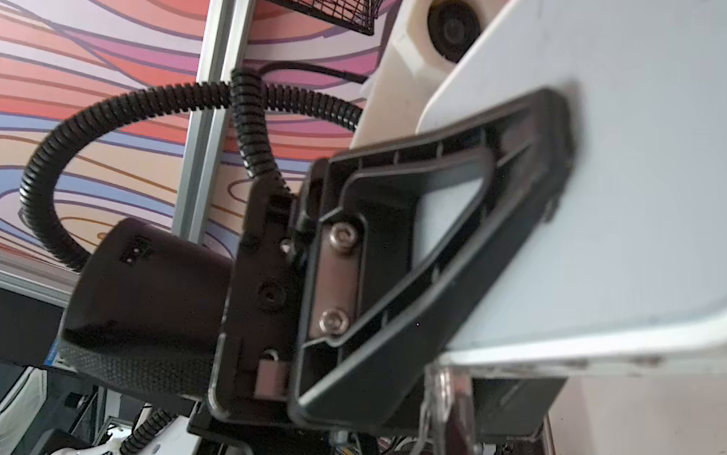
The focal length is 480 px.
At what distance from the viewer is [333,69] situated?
19.36 inches

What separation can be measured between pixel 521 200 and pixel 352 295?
0.195 ft

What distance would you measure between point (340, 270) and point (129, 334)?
0.102 metres

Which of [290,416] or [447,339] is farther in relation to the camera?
[290,416]

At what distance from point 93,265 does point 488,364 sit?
160 millimetres

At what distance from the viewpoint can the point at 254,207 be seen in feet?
0.486

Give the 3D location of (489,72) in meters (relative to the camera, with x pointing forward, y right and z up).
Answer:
(0.101, 0.027, 0.030)

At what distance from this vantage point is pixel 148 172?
1.949 feet

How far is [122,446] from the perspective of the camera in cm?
28.2

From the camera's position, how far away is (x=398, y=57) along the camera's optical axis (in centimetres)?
16.6

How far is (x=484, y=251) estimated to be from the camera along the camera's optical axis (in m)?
0.077

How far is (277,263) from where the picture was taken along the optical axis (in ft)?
0.484

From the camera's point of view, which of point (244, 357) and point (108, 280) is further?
point (108, 280)

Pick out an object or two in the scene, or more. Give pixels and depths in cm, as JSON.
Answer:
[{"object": "plug", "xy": [451, 440], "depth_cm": 8.6}]

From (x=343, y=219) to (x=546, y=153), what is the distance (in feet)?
0.220

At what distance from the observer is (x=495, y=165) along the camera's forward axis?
0.077m

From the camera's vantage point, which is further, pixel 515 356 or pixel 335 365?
pixel 335 365

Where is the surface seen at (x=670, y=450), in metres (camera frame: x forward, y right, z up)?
(0.261, 0.193, -0.131)
